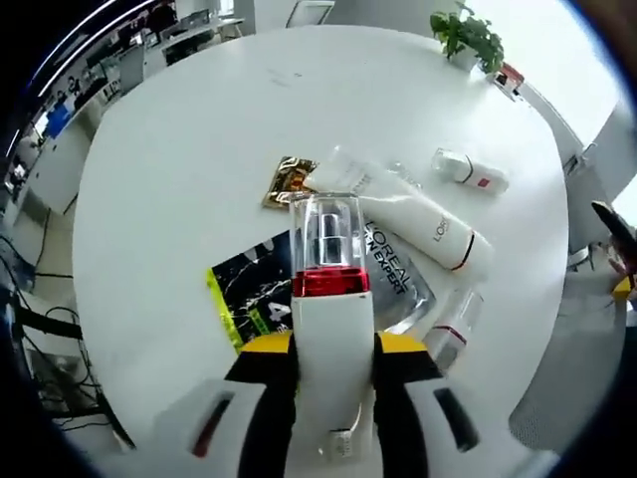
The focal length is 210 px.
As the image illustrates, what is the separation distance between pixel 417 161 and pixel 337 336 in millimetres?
218

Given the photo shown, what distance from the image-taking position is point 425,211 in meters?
0.16

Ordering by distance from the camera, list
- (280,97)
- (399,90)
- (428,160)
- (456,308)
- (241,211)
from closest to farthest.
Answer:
(456,308), (241,211), (428,160), (280,97), (399,90)

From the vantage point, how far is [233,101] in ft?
0.84

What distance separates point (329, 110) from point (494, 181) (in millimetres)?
241

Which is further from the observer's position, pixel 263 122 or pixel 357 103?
pixel 357 103

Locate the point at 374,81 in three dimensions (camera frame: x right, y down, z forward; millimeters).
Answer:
(98, -295, 305)

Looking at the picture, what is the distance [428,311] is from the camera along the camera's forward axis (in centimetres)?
15.5

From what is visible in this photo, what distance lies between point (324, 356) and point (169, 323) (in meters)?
0.15

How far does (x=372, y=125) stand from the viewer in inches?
9.49

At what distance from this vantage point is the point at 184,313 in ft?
0.47

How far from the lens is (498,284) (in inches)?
6.56

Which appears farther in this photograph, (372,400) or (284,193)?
(284,193)

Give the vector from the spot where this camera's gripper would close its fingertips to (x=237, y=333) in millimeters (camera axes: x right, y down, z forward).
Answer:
(-62, 22, 15)

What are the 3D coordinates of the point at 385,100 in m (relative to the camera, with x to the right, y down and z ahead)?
(0.102, -0.223, 0.276)

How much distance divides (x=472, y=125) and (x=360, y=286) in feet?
1.35

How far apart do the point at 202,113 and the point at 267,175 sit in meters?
0.19

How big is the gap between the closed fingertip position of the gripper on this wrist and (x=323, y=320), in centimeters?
4.1

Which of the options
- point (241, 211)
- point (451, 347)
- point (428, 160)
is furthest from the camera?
point (428, 160)

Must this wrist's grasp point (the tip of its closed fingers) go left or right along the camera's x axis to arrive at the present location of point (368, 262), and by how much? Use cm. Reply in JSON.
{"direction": "right", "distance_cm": 3.9}

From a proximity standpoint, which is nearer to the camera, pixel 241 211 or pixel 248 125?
pixel 241 211

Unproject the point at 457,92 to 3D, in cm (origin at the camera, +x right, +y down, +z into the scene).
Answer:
(34.6, -37.4, 35.6)

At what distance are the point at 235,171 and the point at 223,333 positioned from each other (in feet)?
0.51

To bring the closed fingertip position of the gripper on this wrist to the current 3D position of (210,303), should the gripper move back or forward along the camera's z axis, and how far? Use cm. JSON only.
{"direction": "forward", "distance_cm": 2.3}

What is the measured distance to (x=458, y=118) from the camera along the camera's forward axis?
0.29 m

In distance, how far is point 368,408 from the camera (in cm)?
7.9

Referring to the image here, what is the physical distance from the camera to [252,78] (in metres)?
0.29
